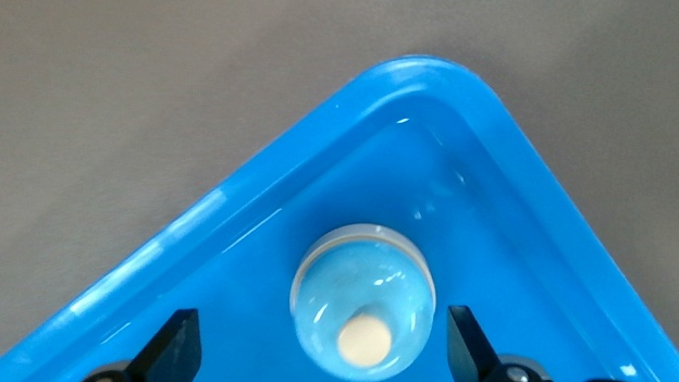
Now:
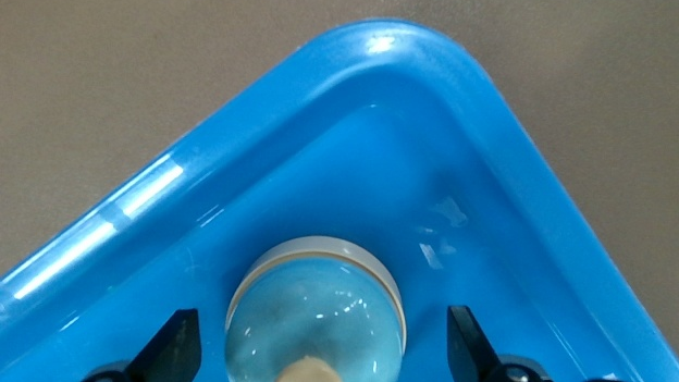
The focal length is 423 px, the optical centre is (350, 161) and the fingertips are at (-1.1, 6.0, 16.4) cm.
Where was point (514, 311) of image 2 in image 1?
[520, 281]
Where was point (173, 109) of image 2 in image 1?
[246, 124]
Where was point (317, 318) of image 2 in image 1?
[366, 286]
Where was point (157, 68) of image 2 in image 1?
[232, 91]
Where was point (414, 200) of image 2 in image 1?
[435, 188]
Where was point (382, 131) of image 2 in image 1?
[410, 138]
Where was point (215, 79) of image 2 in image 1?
[279, 100]
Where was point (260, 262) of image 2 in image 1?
[317, 246]
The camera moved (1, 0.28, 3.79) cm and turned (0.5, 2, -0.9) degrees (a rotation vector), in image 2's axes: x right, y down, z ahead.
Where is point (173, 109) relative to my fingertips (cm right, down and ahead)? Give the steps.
Match in image 1: (246, 124)
Lens distortion: small
Corrected for the turn = (246, 124) rotated by (-0.5, -2, 0.9) degrees = (231, 126)
Parallax in x = 231 - 173 = 58 px
Pixels from centre = 231 - 350 = -119 px
Depth = (focal length * move right - pixels from centre * move ahead) / parallax = (423 * 1 - (-119) * 3.79) / 58 = (423 - (-451.01)) / 58 = 874.01 / 58 = 15.1 cm
Right of the camera = (x - centre x) * depth / focal length = (173 - 350) * 15.1 / 423 = -6.3 cm
Down from the camera = (y - centre y) * depth / focal length = (109 - 161) * 15.1 / 423 = -1.9 cm
Offset = (right, down, depth) - fingertips = (-6.3, -1.9, 15.1) - (-1.1, 6.0, 16.4) = (-5.2, -7.9, -1.3) cm
Would closing now pinch that exact spot? no
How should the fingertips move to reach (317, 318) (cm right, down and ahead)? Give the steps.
Match in image 1: (366, 286)
Lens distortion: small
Corrected for the turn = (366, 286) rotated by (-0.5, -2, 0.9) degrees = (349, 290)
Parallax in x = 349 - 317 = 32 px
Pixels from centre = 349 - 350 = -1 px
Depth = (focal length * move right - pixels from centre * move ahead) / parallax = (423 * 1 - (-1) * 3.79) / 32 = (423 - (-3.79)) / 32 = 426.79 / 32 = 13.3 cm
Right of the camera = (x - centre x) * depth / focal length = (317 - 350) * 13.3 / 423 = -1.0 cm
Down from the camera = (y - centre y) * depth / focal length = (318 - 161) * 13.3 / 423 = 4.9 cm
Offset = (right, down, depth) - fingertips = (-1.0, 4.9, 13.3) - (-1.1, 6.0, 16.4) = (0.1, -1.1, -3.1) cm
Would closing now pinch that exact spot? maybe
